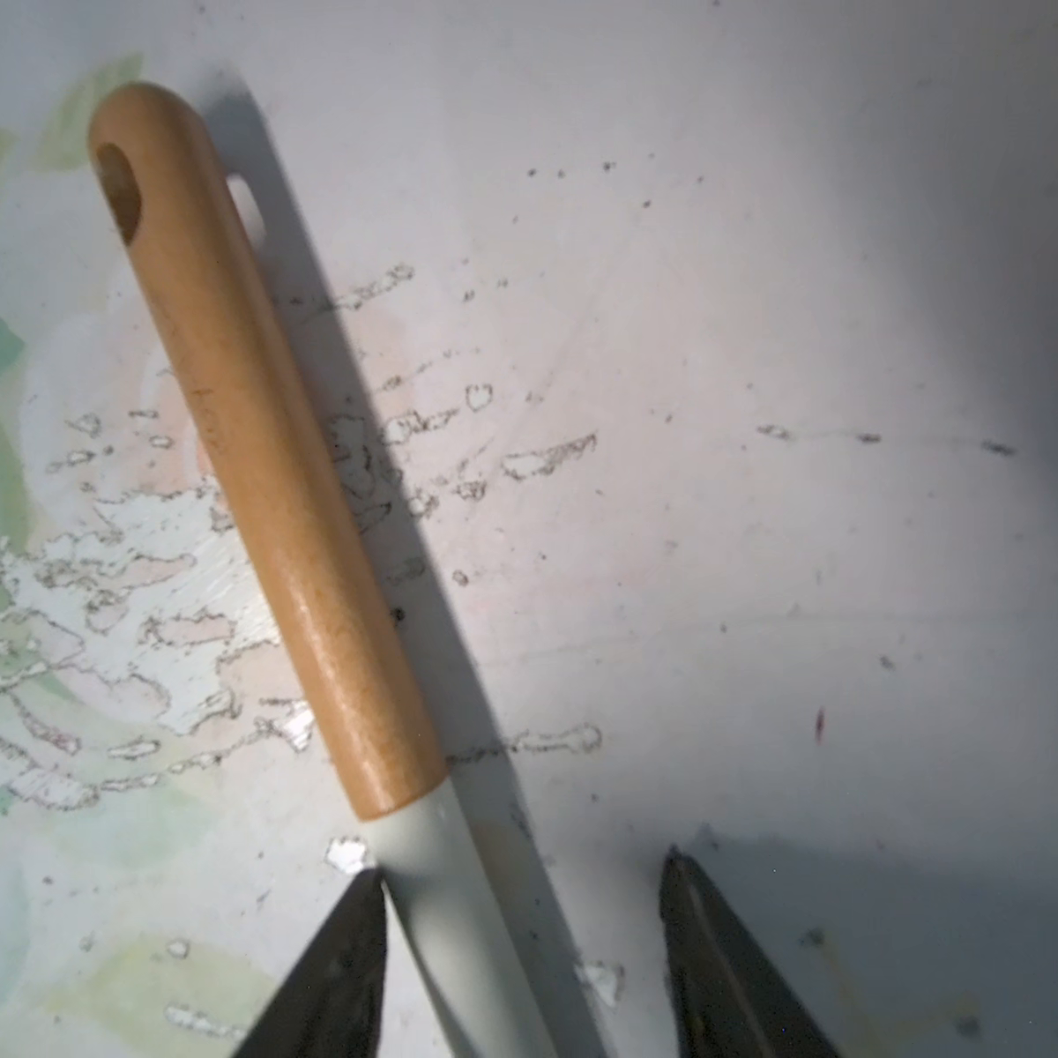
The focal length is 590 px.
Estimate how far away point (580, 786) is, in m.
0.101
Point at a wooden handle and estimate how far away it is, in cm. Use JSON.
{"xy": [151, 145], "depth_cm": 9.4}
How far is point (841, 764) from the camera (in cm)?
9.2
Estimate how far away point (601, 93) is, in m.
0.102
